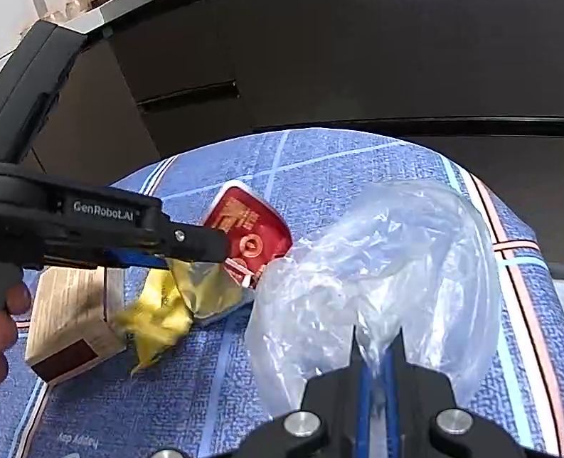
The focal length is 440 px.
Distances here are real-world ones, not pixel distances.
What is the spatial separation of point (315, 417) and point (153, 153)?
117.3 centimetres

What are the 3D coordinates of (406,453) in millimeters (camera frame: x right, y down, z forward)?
(22, 43, 74)

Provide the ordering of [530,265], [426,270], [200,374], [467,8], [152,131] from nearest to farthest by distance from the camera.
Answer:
[426,270] < [530,265] < [200,374] < [467,8] < [152,131]

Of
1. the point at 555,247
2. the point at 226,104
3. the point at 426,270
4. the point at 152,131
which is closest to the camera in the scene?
the point at 426,270

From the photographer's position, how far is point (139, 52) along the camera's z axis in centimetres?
98.3

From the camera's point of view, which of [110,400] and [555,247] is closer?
[110,400]

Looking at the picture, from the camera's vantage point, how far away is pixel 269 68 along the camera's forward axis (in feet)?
2.751

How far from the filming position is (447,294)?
13.0 cm

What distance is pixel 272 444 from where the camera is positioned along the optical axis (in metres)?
0.076

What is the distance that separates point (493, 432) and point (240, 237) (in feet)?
0.616

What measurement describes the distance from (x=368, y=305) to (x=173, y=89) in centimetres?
99.3

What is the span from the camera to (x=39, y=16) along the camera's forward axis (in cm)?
128.6

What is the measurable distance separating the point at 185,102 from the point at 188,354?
34.17 inches

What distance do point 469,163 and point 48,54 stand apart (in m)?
0.748

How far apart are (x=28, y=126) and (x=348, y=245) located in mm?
144

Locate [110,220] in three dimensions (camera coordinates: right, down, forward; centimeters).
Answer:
(-7.0, -0.3, 16.7)

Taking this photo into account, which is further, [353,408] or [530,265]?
[530,265]

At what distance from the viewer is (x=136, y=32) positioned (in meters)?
0.944

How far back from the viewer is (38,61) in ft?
0.545

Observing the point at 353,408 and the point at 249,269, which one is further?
the point at 249,269

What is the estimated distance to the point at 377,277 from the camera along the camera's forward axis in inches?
5.34

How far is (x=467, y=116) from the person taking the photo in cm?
70.0

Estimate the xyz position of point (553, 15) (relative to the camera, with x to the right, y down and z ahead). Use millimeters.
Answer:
(390, -329, 506)
